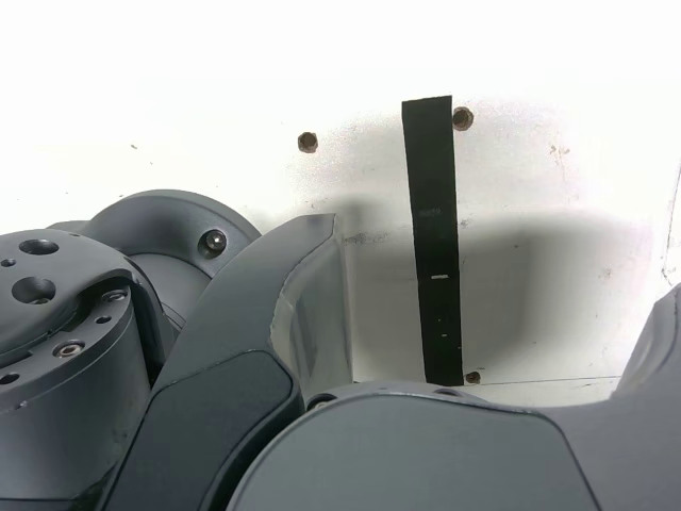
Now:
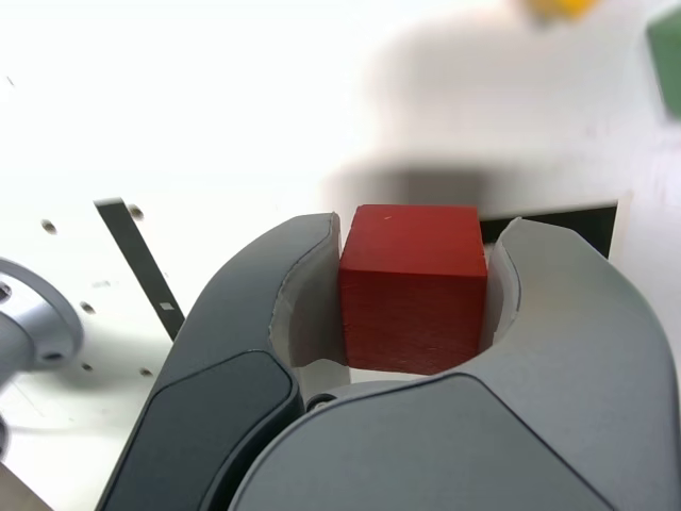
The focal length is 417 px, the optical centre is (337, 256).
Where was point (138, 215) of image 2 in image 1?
[465, 122]
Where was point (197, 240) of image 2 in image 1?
[539, 165]
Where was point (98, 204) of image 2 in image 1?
[407, 104]
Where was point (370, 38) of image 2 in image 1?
out of view
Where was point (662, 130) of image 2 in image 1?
out of view
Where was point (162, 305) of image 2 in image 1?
[433, 274]
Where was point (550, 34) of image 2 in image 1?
out of view
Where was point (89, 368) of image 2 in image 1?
hidden
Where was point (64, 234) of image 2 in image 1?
[327, 154]
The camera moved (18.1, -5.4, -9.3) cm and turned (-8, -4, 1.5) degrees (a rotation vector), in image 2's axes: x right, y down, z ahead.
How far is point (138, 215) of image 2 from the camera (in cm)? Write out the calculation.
In image 1: (465, 122)
Lens distortion: small
With the camera's turn undone = (465, 122) rotated by (8, 4, -1.5) degrees = (502, 46)
Disparity in x = 502 - 138 = 364 px
Pixels from centre = 502 - 337 = 165 px
Depth = (focal length * move right - pixels from centre * move ahead) / disparity = (417 * 18.1 - 165 * (-9.3)) / 364 = (7547.7 - (-1534.5)) / 364 = 9082.2 / 364 = 25.0 cm
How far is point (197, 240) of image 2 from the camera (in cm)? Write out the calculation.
In image 1: (539, 165)
Lens distortion: small
With the camera's turn undone = (539, 165) rotated by (8, 4, -1.5) degrees = (583, 91)
Disparity in x = 583 - 197 = 386 px
Pixels from centre = 583 - 337 = 246 px
Depth = (focal length * move right - pixels from centre * move ahead) / disparity = (417 * 18.1 - 246 * (-9.3)) / 386 = (7547.7 - (-2287.8)) / 386 = 9835.5 / 386 = 25.5 cm
